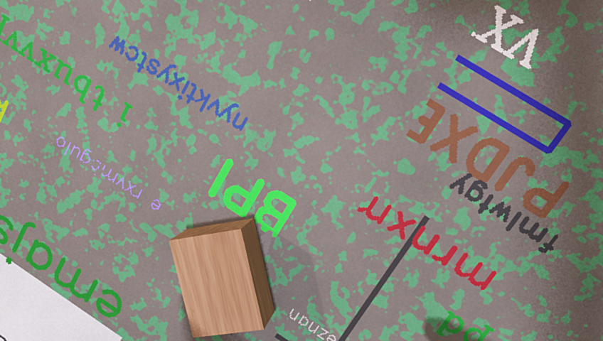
Question: What's the camera's distance to the block at pixel 222,278 in inches? Just the number.
Answer: 6.2

Question: How far is point 75,36 from me, looking through this camera in inches? Just the number.
Answer: 6.6

Question: depth of point 348,180
(in inches) Just the number.
Answer: 6.2

Question: How far off is point 500,294 from whoever took this picture in inches? Just the number.
Answer: 6.1

Question: How far back from the lens is point 221,131 in inches? Just the number.
Answer: 6.5

Question: distance camera point 65,55
(in inches) Just the number.
Answer: 6.7

Question: Depth reading at point 29,8 in inches? Just the number.
Answer: 6.7

Question: What's the distance from my viewpoint to point 386,186 in inches? Just the number.
Answer: 6.2

